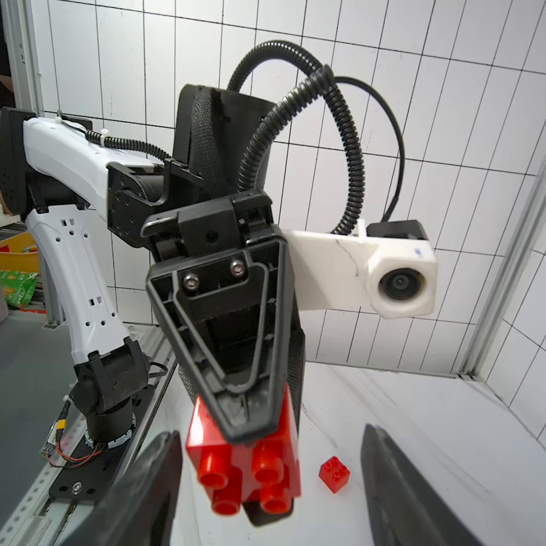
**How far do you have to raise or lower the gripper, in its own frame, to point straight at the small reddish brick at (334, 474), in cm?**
Down: 36.8 centimetres

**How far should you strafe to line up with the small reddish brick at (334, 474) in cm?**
Right: 9.5 centimetres

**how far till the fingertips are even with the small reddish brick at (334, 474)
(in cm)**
22.2 centimetres

